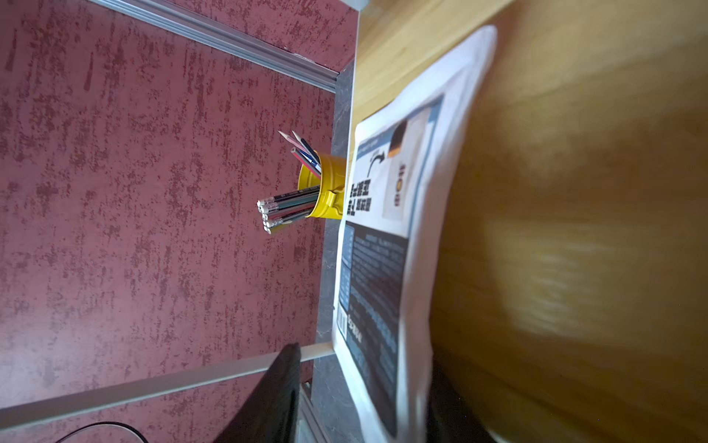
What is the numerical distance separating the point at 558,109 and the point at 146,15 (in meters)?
0.66

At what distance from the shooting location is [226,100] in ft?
1.76

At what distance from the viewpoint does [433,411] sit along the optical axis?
0.07 metres

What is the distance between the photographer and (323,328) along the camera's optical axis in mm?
543

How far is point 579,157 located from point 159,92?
0.63 meters

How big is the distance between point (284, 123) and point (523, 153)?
59.8 centimetres

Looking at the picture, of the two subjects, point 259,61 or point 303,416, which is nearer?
point 259,61

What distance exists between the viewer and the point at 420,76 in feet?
0.33

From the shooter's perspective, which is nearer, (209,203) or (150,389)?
(150,389)

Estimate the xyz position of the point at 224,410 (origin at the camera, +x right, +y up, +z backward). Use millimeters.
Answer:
(-277, -397, -546)

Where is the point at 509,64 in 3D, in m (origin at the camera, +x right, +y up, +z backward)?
(0.047, 0.042, -0.073)

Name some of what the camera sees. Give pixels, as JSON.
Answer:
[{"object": "blue pouch", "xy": [383, 268]}]

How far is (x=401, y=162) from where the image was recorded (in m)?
0.08

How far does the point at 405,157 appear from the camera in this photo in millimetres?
83

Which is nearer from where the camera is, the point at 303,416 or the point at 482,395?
the point at 482,395

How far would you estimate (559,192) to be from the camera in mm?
62

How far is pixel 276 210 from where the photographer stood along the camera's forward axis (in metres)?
0.31

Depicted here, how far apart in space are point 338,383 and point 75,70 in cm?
69.0
